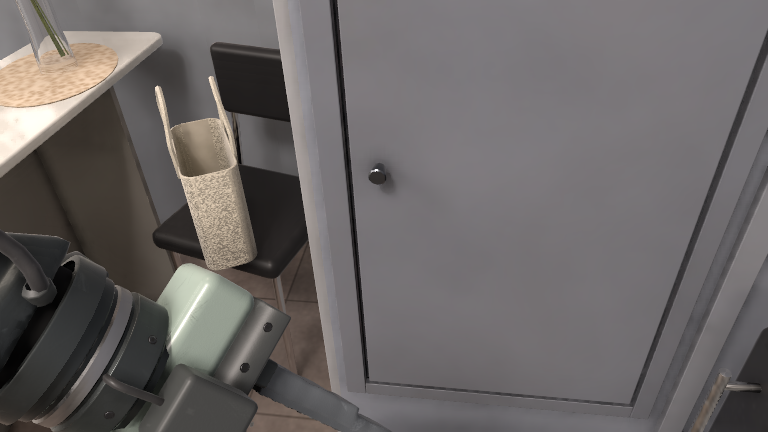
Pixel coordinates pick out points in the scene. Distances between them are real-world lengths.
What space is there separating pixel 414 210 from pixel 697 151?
1.058 ft

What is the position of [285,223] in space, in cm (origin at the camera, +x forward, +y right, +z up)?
(146.2, -25.3, -1.9)

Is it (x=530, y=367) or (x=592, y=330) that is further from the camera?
(x=530, y=367)

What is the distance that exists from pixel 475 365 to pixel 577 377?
0.153 metres

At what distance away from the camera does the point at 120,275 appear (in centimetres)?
187.5

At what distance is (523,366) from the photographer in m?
0.865

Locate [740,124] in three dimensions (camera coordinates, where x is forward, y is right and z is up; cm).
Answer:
(59.3, 37.1, 9.5)

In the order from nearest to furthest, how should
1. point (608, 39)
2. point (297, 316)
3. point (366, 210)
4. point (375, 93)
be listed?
point (608, 39) → point (375, 93) → point (366, 210) → point (297, 316)

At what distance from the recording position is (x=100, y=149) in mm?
1572

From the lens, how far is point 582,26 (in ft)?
1.818

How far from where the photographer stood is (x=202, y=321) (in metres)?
0.250

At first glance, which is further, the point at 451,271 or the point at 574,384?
the point at 574,384

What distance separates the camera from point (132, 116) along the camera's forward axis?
1972 mm

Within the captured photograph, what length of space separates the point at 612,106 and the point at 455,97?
16.4cm

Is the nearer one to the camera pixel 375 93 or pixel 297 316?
pixel 375 93

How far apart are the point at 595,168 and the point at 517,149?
9.1 cm

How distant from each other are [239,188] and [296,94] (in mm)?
611

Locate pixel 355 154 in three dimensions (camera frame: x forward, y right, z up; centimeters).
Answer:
(67.7, -3.4, 7.3)

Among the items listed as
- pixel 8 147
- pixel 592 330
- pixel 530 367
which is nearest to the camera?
pixel 592 330

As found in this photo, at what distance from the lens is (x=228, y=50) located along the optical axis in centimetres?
148.8

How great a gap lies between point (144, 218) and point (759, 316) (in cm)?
154.7

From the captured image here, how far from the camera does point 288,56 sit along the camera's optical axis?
0.637 meters

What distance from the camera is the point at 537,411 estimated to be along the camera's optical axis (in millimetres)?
946
